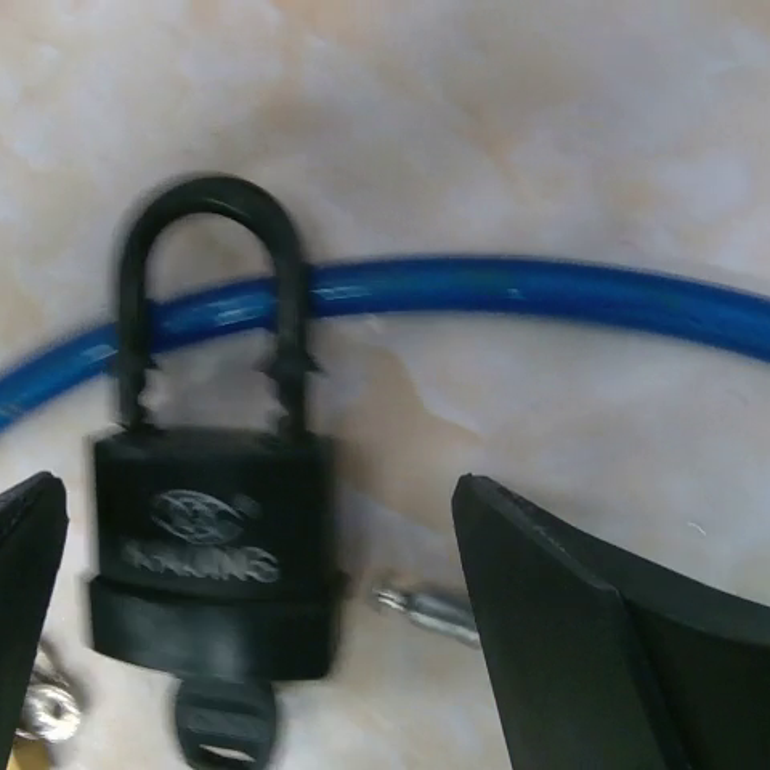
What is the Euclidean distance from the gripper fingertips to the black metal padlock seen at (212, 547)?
approximately 2.0 centimetres
